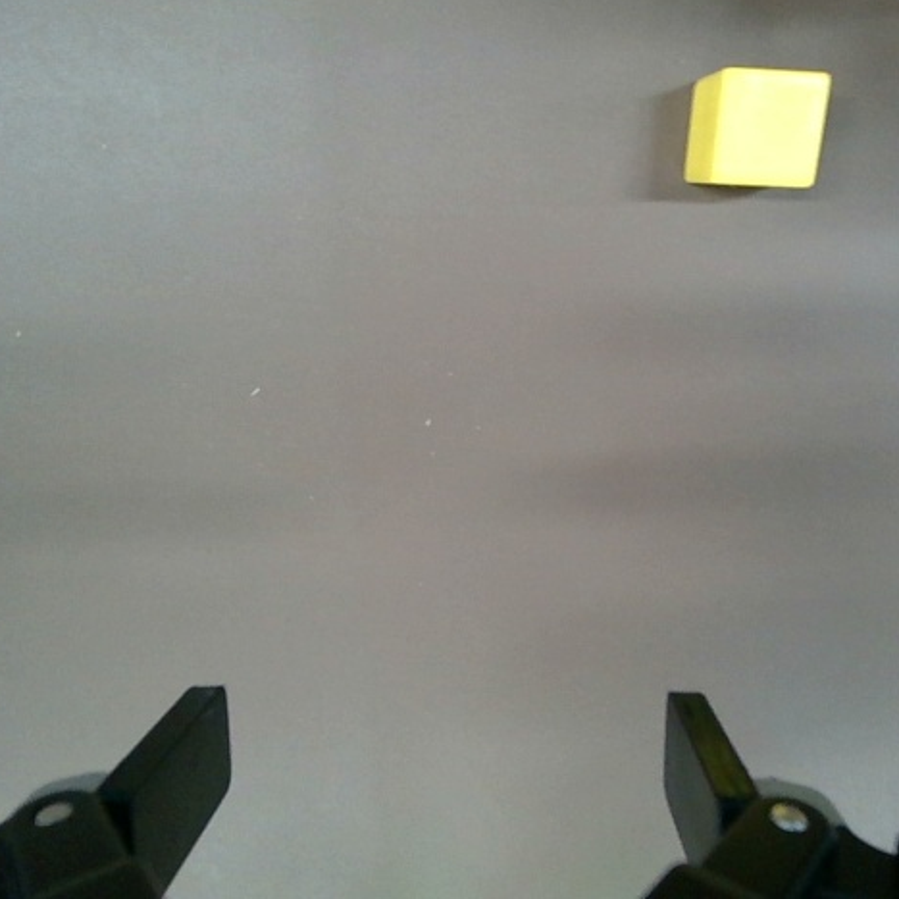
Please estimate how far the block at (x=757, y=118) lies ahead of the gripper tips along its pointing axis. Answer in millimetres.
About 194 millimetres.

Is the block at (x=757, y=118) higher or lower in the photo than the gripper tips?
The block at (x=757, y=118) is higher in the photo.

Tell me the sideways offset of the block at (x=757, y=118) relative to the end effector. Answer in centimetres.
12.8 centimetres to the right, more or less.

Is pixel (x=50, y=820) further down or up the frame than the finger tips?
Pixel (x=50, y=820) is further down in the frame.

